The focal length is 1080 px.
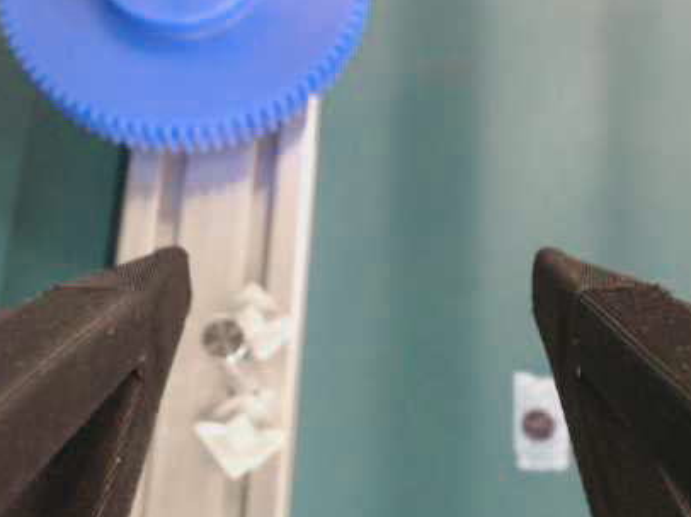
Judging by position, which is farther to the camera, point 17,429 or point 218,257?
point 218,257

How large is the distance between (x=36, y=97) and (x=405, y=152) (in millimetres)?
133

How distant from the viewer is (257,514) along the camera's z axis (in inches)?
12.94

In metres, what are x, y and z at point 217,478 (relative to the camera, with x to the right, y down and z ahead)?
(-0.039, 0.067, 0.332)

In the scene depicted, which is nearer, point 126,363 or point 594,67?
point 126,363

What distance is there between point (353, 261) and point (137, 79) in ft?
0.31

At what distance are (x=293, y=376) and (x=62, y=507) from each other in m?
0.21

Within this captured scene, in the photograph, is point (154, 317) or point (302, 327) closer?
point (154, 317)

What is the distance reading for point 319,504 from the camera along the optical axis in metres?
0.34

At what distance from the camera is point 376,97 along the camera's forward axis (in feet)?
1.29

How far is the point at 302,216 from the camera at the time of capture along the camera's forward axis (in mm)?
358

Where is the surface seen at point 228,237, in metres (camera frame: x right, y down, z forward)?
(-0.038, -0.007, 0.352)

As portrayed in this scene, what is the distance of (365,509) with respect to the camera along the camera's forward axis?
1.125 ft

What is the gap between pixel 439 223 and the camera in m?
0.38

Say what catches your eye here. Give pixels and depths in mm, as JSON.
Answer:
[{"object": "silver rail", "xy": [220, 507], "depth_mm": 330}, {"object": "small white tag", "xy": [538, 424], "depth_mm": 352}]

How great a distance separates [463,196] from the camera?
383 millimetres

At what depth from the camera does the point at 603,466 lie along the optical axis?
13.6cm
